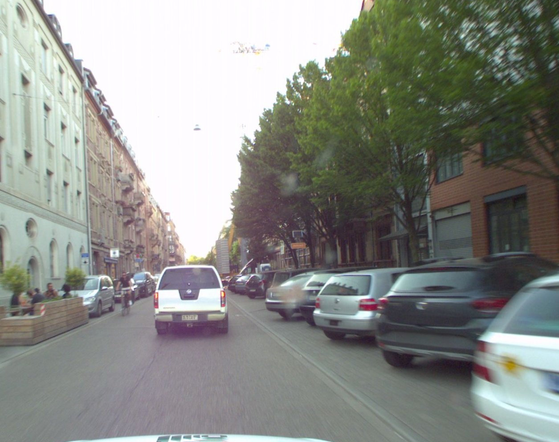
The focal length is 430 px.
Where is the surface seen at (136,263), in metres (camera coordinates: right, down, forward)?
(-17.93, 5.08, 50.87)

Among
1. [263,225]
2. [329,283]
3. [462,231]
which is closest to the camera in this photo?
[329,283]

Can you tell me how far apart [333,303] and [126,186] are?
40.3 meters

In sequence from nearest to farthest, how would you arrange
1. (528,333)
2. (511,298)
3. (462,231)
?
(528,333) < (511,298) < (462,231)

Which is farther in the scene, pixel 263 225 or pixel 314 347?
pixel 263 225

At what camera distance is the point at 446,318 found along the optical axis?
19.1 feet

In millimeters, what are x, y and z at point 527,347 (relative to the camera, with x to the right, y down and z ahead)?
(1583, 851, 3219)

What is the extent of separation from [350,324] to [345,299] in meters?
0.48

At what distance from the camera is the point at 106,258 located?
111ft

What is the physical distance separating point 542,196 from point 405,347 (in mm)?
13846

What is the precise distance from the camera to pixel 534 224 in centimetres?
1795

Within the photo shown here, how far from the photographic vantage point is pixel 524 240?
18.6 metres

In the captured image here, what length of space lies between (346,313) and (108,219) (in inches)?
1275

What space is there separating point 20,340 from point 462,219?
19.8m

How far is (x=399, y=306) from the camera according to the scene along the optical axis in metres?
6.25

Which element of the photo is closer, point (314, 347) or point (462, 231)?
point (314, 347)

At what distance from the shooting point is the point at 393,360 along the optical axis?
6.69 meters

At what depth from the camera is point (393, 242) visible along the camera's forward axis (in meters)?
28.9

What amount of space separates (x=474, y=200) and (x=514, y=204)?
2221mm

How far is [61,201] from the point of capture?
2345 centimetres

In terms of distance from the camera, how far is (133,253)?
46120mm

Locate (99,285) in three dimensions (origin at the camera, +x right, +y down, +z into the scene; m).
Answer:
(-7.14, 2.49, 15.89)

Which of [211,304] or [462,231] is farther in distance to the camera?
[462,231]
